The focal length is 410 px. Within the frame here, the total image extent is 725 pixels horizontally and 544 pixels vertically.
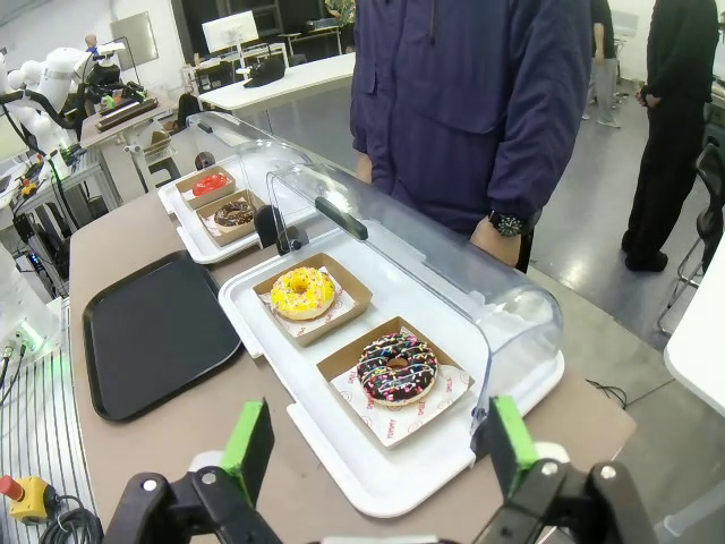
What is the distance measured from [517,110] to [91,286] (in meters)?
0.862

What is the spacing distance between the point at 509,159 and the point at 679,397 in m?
1.168

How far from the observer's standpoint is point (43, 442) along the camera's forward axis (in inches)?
23.74

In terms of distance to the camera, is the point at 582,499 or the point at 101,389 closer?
the point at 582,499

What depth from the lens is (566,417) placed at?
389mm

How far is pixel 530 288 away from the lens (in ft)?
1.094

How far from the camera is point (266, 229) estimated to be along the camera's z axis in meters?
0.685

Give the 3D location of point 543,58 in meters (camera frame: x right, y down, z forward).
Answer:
(0.243, -0.294, 0.443)

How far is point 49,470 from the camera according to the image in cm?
55.1

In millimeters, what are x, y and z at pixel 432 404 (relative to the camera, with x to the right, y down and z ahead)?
(82, 128, 427)

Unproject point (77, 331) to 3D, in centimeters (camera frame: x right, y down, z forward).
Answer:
(-52.0, 8.7, 64.9)

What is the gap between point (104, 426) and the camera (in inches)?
19.12

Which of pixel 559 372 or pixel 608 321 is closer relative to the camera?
pixel 559 372

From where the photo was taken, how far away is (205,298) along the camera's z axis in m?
0.659

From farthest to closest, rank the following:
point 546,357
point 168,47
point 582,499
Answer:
point 168,47, point 546,357, point 582,499

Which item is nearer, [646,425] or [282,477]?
[282,477]

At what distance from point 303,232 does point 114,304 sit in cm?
39.0

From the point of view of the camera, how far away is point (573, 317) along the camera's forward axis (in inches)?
57.12

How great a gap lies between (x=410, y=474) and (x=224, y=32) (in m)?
3.431

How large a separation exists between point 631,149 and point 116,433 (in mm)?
3205

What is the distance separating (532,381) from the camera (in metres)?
0.408

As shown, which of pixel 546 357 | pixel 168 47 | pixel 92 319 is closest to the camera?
pixel 546 357

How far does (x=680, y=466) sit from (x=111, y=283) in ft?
5.268
